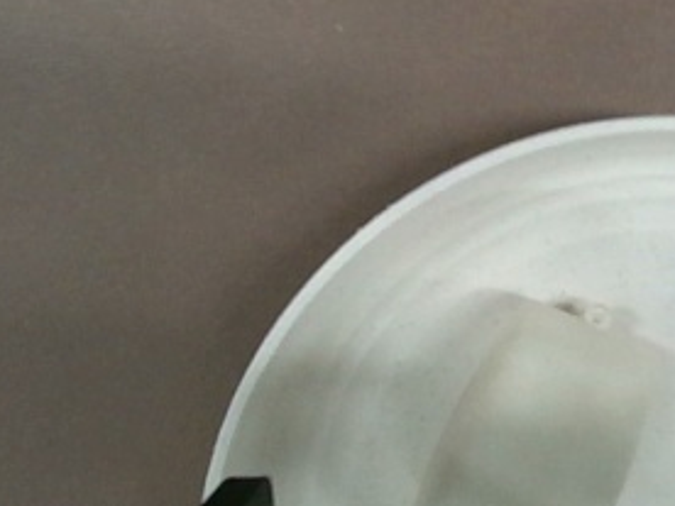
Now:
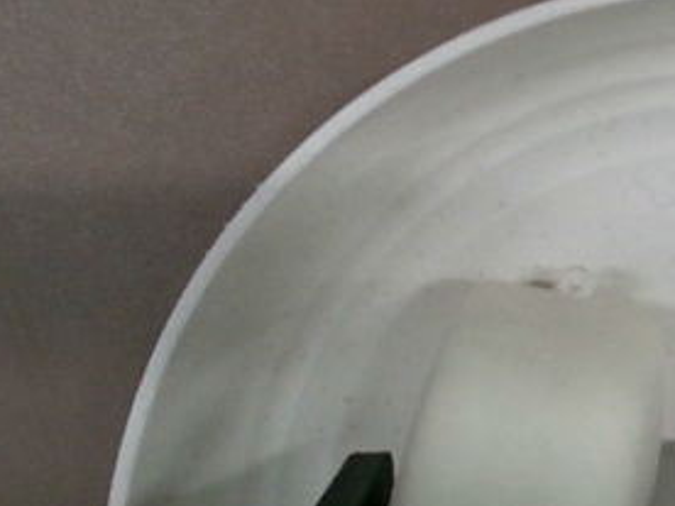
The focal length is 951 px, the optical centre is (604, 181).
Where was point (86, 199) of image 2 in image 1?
[216, 169]
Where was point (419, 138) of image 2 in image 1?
[503, 186]
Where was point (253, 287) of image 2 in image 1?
[357, 274]
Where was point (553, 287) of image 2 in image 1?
[578, 314]
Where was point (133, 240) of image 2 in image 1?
[247, 209]
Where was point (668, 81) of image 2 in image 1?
out of view
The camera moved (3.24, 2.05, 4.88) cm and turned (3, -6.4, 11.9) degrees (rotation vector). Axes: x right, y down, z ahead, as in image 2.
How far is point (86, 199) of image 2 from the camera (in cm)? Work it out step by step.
Same point in image 1: (216, 169)
Lens distortion: small
With the camera's turn undone = (216, 169) rotated by (-3, 6.4, -11.9) degrees = (344, 285)
Parallax in x = 344 − 86 = 258 px
Pixels from centre = 344 − 604 = -260 px
Depth = (focal length × move right − pixels from centre × move ahead) / parallax = (951 × 3.24 − (-260) × 4.88) / 258 = (3081.24 − (-1268.8)) / 258 = 4350.04 / 258 = 16.9 cm
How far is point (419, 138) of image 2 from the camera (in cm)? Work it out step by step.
Same point in image 1: (503, 186)
Lens distortion: small
With the camera's turn undone = (503, 186) rotated by (-3, 6.4, -11.9) degrees = (617, 245)
Parallax in x = 617 − 419 = 198 px
Pixels from centre = 617 − 604 = 13 px
Depth = (focal length × move right − pixels from centre × move ahead) / parallax = (951 × 3.24 − 13 × 4.88) / 198 = (3081.24 − 63.44) / 198 = 3017.8 / 198 = 15.2 cm
